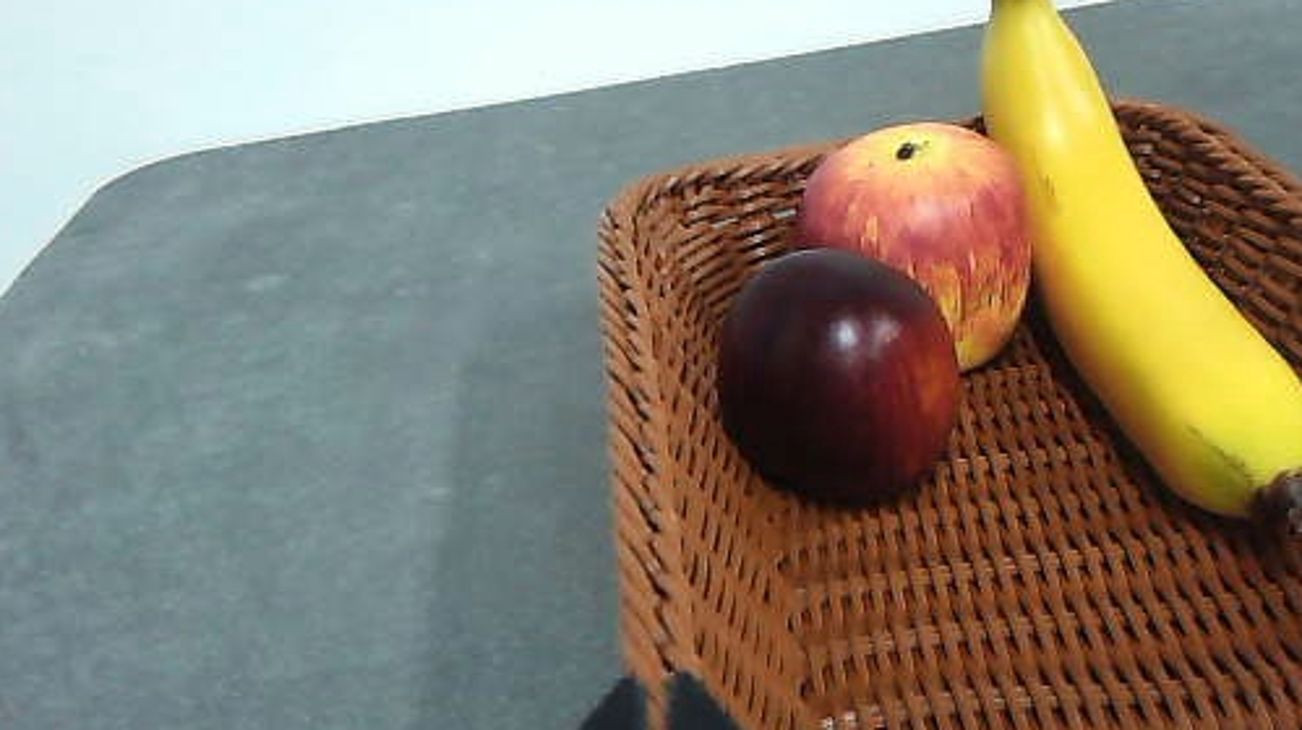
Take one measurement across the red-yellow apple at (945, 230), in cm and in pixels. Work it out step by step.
Actual span ≈ 6.9 cm
Endpoints: (840, 149), (1026, 292)
Apparent span = √((1026 - 840)² + (292 - 149)²) = 235 px
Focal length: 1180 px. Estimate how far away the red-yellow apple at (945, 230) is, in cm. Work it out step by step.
Distance from the camera = focal length × actual span / apparent span = 1180 × 6.9 / 235 = 34.6 cm
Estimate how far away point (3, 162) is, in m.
0.695
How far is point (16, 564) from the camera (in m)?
0.372
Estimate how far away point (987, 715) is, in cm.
26.1
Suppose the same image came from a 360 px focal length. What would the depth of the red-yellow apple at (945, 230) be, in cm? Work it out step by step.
Distance from the camera = focal length × actual span / apparent span = 360 × 6.9 / 235 = 10.6 cm
